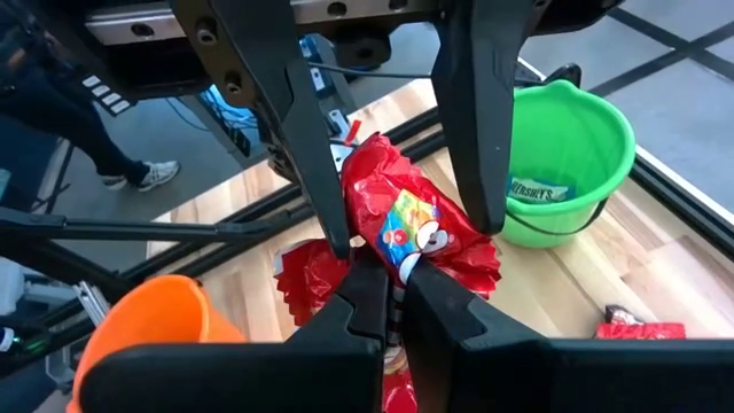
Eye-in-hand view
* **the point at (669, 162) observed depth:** 132.7 cm
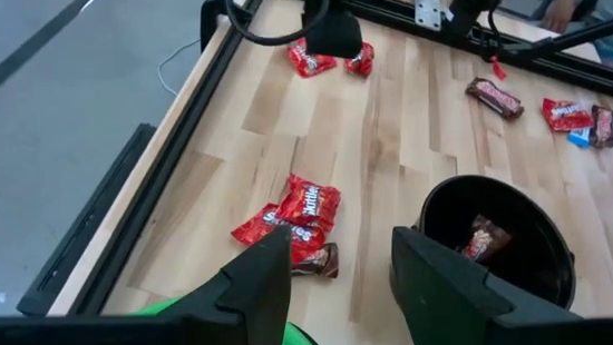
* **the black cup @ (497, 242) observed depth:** 37.4 cm
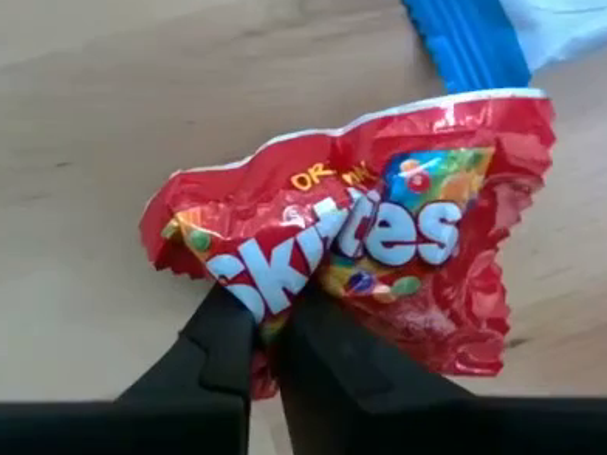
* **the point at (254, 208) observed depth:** 8.6 cm
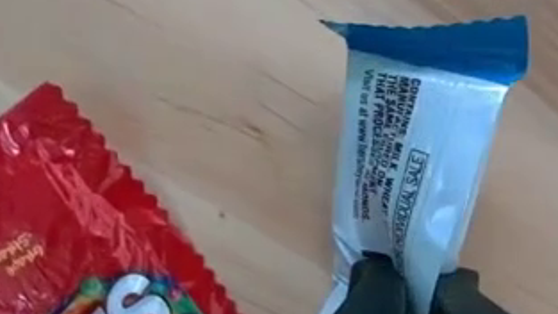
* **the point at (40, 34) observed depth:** 13.5 cm
